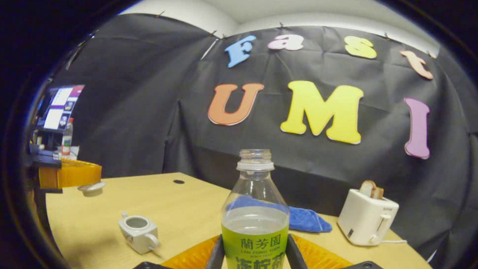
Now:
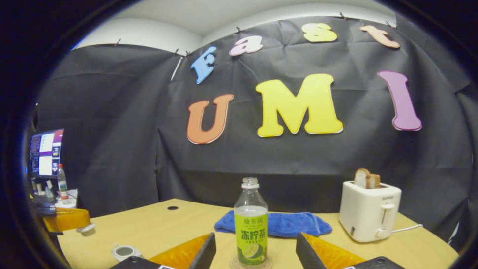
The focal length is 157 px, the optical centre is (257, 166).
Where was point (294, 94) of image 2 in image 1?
[324, 99]
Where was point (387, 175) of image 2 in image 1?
[387, 191]
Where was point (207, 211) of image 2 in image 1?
[212, 191]
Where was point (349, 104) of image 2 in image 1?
[371, 120]
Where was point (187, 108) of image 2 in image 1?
[213, 87]
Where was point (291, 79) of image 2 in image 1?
[324, 84]
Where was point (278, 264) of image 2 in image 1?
hidden
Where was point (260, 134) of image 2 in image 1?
[282, 128]
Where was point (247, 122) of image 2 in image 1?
[272, 114]
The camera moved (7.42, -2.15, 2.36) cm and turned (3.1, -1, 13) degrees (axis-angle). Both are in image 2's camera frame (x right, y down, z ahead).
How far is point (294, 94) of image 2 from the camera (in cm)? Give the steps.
In image 1: (324, 99)
Lens distortion: too large to triangulate
Depth ≈ 62.2 cm
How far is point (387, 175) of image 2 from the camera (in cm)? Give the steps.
In image 1: (387, 191)
Lens distortion: too large to triangulate
Depth ≈ 44.2 cm
